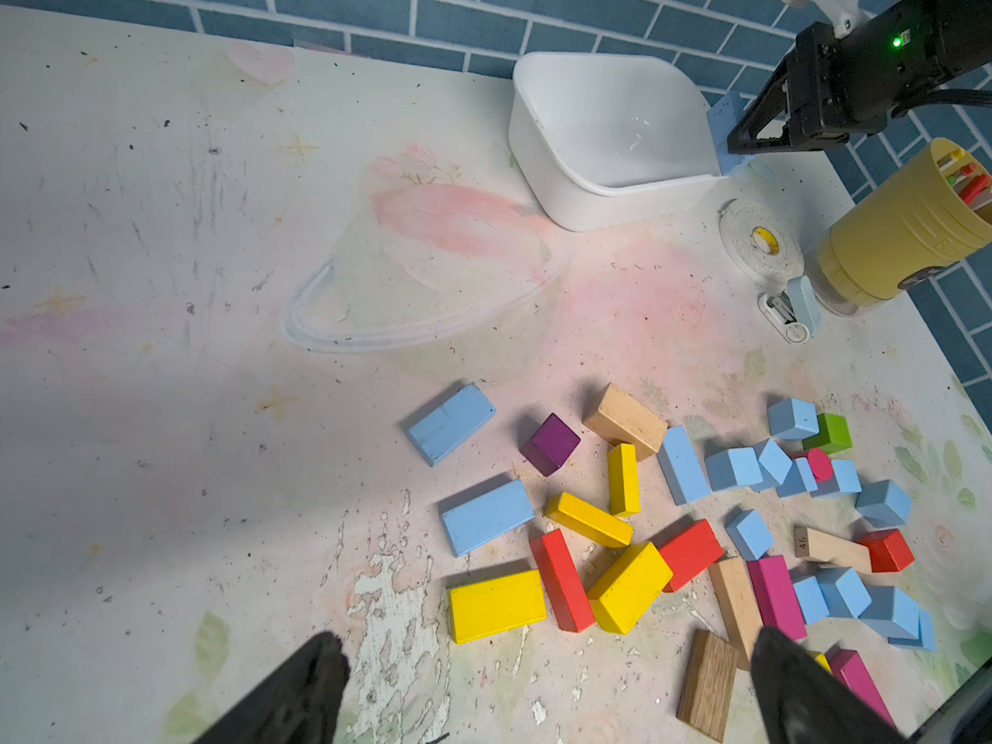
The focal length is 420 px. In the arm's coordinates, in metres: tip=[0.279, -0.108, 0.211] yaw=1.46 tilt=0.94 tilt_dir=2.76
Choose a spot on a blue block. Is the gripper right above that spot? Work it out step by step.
Blue block: at (457, 418)
Where the gripper would land: (437, 613)
Error right in the picture ≈ 0.000 m
Error up in the picture ≈ 0.118 m
Picture right, in the arm's axes = (cos(yaw), sin(yaw)) = (cos(1.46), sin(1.46)) = (0.111, 0.994)
Picture up, in the arm's axes = (-sin(yaw), cos(yaw)) = (-0.994, 0.111)
Move = error right * picture right + error up * picture up = 0.000 * (0.111, 0.994) + 0.118 * (-0.994, 0.111) = (-0.117, 0.013) m
Goal = tip + move = (0.279, -0.108) + (-0.117, 0.013) = (0.162, -0.095) m
Distance to move = sqrt((-0.117)^2 + 0.013^2) = 0.118 m
Lined up (within 0.02 m)? 0.118 >= 0.02, so no
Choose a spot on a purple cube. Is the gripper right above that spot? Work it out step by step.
Purple cube: at (553, 444)
Where the gripper would land: (437, 613)
Error right in the picture ≈ 0.069 m
Error up in the picture ≈ 0.103 m
Picture right, in the arm's axes = (cos(yaw), sin(yaw)) = (cos(1.46), sin(1.46)) = (0.111, 0.994)
Picture up, in the arm's axes = (-sin(yaw), cos(yaw)) = (-0.994, 0.111)
Move = error right * picture right + error up * picture up = 0.069 * (0.111, 0.994) + 0.103 * (-0.994, 0.111) = (-0.095, 0.080) m
Goal = tip + move = (0.279, -0.108) + (-0.095, 0.080) = (0.184, -0.028) m
Distance to move = sqrt((-0.095)^2 + 0.080^2) = 0.124 m
Lined up (within 0.02 m)? 0.124 >= 0.02, so no
